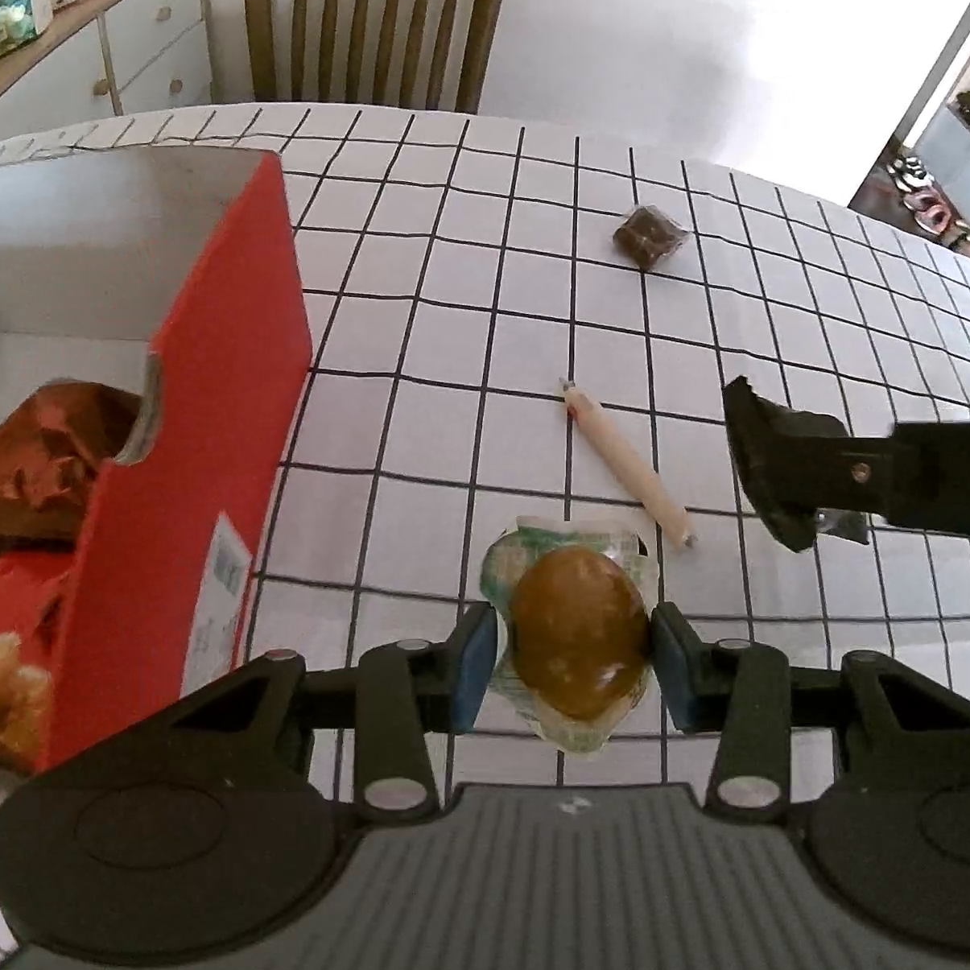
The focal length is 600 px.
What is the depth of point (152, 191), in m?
0.154
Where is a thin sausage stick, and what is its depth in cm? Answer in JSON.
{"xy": [628, 467], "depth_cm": 23.9}
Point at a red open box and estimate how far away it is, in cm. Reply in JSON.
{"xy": [202, 434], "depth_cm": 13.8}
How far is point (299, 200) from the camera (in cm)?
27.9
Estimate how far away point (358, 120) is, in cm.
32.5
